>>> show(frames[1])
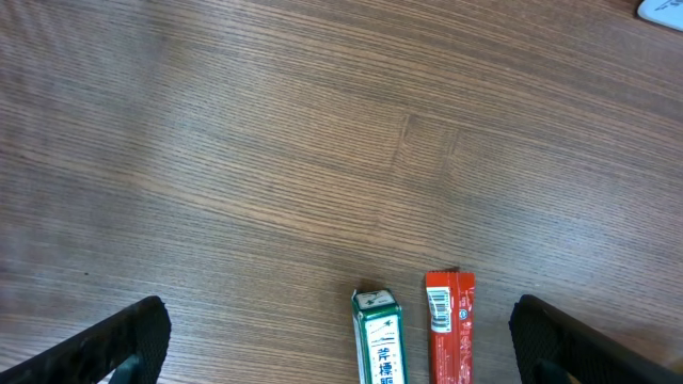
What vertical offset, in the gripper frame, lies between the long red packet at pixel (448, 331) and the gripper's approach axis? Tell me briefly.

Approximately 12.5 cm down.

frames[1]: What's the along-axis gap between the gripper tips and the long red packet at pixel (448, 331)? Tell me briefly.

Approx. 10.8 cm.

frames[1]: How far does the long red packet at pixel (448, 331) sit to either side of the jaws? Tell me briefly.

7.7 cm to the right.

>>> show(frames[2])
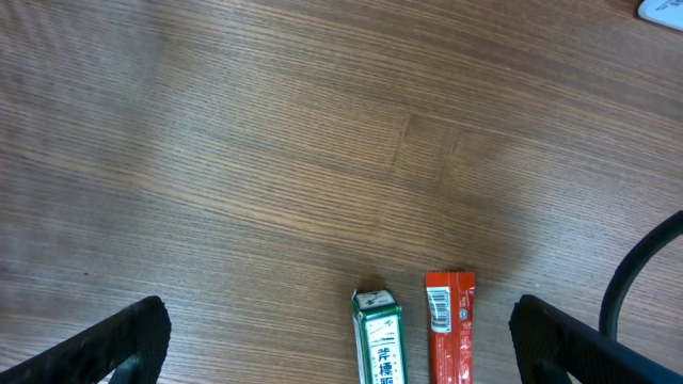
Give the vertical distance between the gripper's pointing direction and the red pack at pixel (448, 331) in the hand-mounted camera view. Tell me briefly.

Jog 12.5 cm down.

